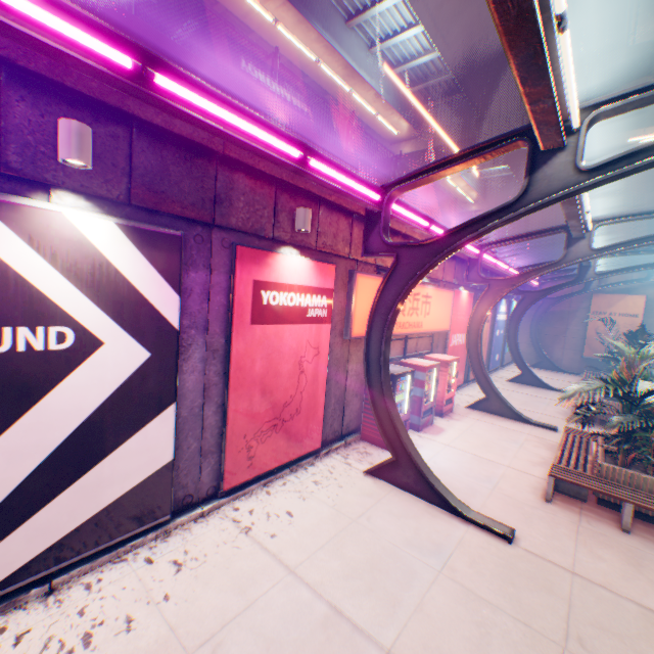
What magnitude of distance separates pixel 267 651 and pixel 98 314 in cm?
428

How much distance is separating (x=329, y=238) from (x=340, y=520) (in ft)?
18.3

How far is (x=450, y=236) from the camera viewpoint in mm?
6070

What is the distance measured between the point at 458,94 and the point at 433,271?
40.4 ft

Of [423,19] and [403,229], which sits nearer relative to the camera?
[403,229]

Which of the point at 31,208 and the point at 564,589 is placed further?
the point at 564,589

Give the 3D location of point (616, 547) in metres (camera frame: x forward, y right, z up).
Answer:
(5.59, 4.95, -3.76)

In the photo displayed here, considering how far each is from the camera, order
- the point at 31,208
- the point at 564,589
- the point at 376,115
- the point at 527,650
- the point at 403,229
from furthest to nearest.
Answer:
1. the point at 376,115
2. the point at 403,229
3. the point at 564,589
4. the point at 527,650
5. the point at 31,208

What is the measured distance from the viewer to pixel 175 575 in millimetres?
4348

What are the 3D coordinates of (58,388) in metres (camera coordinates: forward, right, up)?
(3.82, -3.13, -0.72)

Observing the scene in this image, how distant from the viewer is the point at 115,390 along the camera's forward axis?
4.28m

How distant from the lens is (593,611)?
4.32 m

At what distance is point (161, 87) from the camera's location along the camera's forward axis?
3510mm

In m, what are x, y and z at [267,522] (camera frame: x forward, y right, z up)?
(5.49, -1.00, -3.29)

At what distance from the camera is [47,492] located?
152 inches

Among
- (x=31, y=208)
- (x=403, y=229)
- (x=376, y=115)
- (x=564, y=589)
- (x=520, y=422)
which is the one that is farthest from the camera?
(x=376, y=115)

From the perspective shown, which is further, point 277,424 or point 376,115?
point 376,115

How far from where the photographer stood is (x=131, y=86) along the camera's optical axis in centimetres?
322

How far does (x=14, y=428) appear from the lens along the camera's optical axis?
357 centimetres

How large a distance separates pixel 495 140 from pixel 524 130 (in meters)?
0.43

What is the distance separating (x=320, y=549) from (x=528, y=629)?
2.78 m

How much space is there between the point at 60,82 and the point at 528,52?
481cm

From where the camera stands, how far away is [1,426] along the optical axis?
11.4ft
